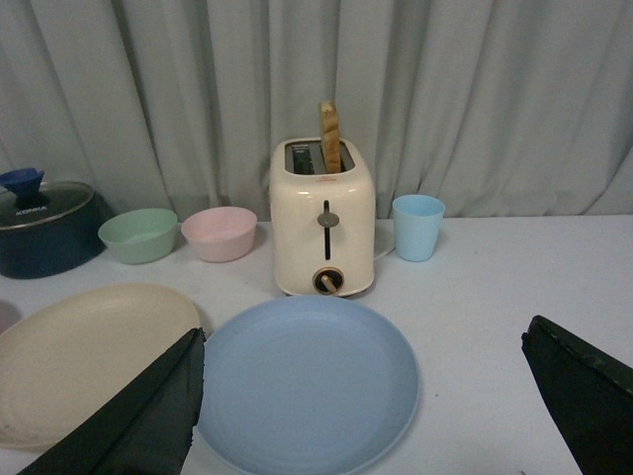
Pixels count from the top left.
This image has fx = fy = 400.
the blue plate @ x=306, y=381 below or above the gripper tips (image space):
below
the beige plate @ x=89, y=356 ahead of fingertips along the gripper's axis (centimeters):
23.9
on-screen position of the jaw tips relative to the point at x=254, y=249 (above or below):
below
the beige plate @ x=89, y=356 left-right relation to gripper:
left
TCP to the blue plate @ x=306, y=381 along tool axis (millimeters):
203
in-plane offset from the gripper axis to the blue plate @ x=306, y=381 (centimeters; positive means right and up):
-2.0, -25.7
